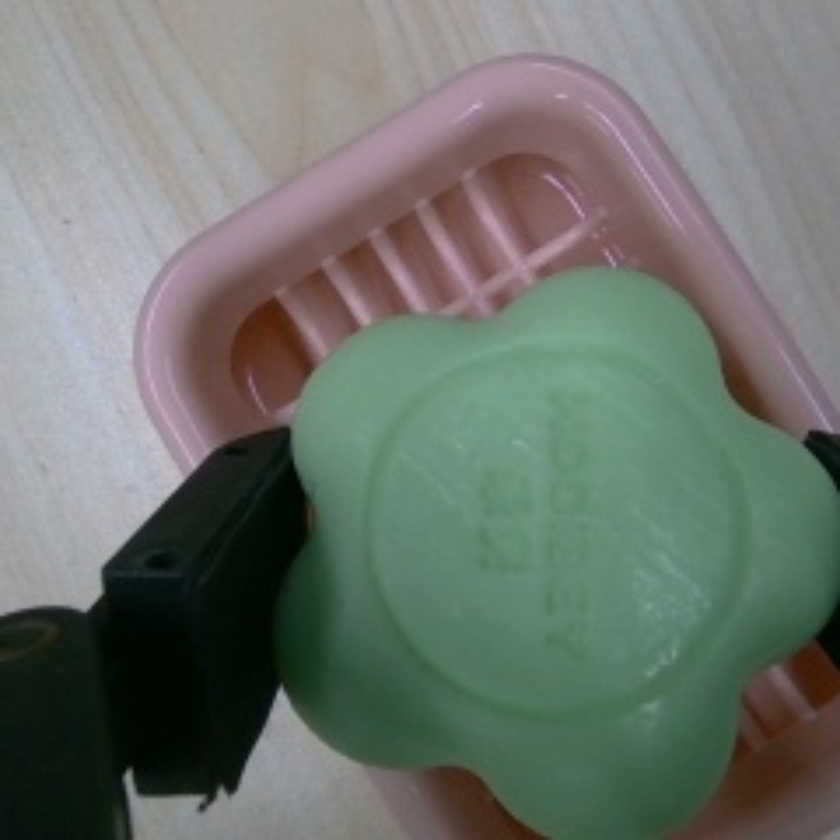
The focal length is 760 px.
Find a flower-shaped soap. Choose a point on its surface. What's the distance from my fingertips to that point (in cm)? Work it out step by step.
Where the fingertips would meet: at (535, 463), depth ≈ 11.2 cm
Flower-shaped soap: at (575, 554), depth ≈ 7.1 cm
Forward = object depth - fingertip depth = 7.1 - 11.2 = -4.1 cm
Right of the fingertips ≈ 0.1 cm
Down from the fingertips ≈ 0.6 cm
Total distance = sqrt(forward^2 + right^2 + down^2) = sqrt((-4.1)^2 + 0.1^2 + 0.6^2) = 4.1 cm
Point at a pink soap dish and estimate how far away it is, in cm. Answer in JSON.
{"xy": [516, 183], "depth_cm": 12.3}
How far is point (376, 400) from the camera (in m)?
0.076
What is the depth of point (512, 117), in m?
0.112
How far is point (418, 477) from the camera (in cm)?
7.4
